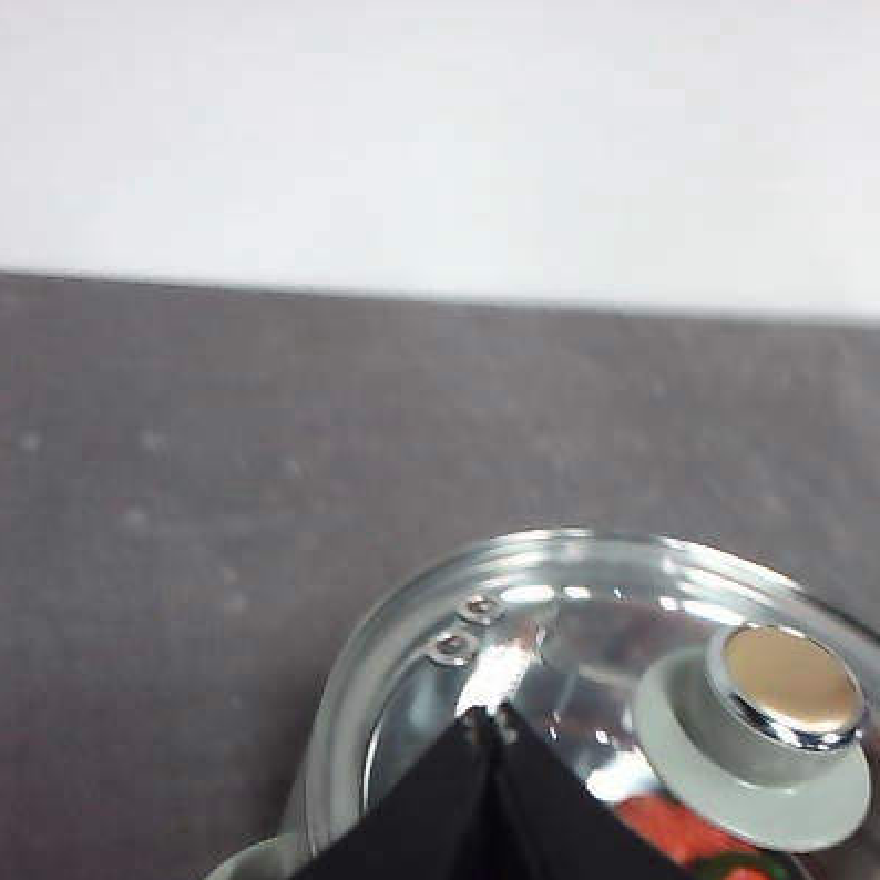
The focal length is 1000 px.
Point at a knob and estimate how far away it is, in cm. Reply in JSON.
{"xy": [770, 717], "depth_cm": 25.9}
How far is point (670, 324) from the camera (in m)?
0.891
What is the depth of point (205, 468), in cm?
59.1
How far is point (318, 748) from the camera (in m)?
0.283
